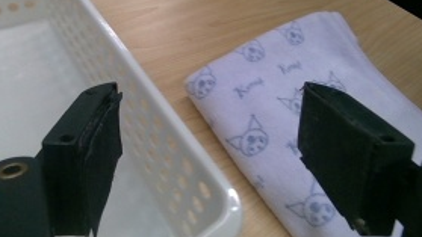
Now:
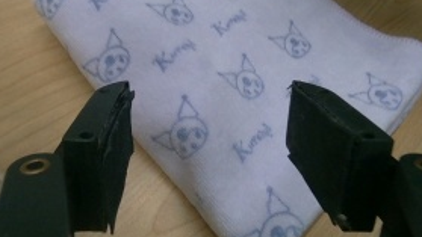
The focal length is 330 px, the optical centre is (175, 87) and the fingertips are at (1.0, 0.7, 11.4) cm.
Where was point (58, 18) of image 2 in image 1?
[207, 100]
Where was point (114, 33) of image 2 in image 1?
[254, 118]
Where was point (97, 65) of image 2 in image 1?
[240, 141]
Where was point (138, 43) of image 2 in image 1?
[274, 128]
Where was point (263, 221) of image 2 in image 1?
out of view
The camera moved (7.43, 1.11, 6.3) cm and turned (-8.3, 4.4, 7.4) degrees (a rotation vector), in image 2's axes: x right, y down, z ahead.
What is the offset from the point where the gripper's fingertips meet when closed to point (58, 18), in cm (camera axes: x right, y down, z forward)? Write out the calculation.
Match in image 1: (207, 100)
Lens distortion: small
Corrected for the turn = (207, 100) rotated by (8.3, -4.4, -7.4) degrees = (180, 50)
Shift in x = 180 - 58 = 122 px
Pixels from centre = 180 - 175 = 5 px
Depth = (focal length * move right - pixels from centre * move ahead) / shift = (330 * 7.43 - 5 * 6.3) / 122 = (2451.9 - 31.5) / 122 = 2420.4 / 122 = 19.8 cm
Right of the camera = (x - centre x) * depth / focal length = (58 - 175) * 19.8 / 330 = -7.0 cm
Down from the camera = (y - centre y) * depth / focal length = (18 - 87) * 19.8 / 330 = -4.1 cm
From the fingertips = (right, down, depth) - fingertips = (-7.0, -4.1, 19.8) - (1.0, 0.7, 11.4) = (-8.0, -4.8, 8.4) cm
Would closing now pinch that exact spot? no
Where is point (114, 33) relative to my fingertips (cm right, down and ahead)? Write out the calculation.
Match in image 1: (254, 118)
Lens distortion: small
Corrected for the turn = (254, 118) rotated by (8.3, -4.4, -7.4) degrees = (228, 61)
Shift in x = 228 - 114 = 114 px
Pixels from centre = 228 - 175 = 53 px
Depth = (focal length * move right - pixels from centre * move ahead) / shift = (330 * 7.43 - 53 * 6.3) / 114 = (2451.9 - 333.9) / 114 = 2118 / 114 = 18.6 cm
Right of the camera = (x - centre x) * depth / focal length = (114 - 175) * 18.6 / 330 = -3.4 cm
Down from the camera = (y - centre y) * depth / focal length = (33 - 87) * 18.6 / 330 = -3.0 cm
From the fingertips = (right, down, depth) - fingertips = (-3.4, -3.0, 18.6) - (1.0, 0.7, 11.4) = (-4.4, -3.7, 7.2) cm
Would closing now pinch that exact spot? no
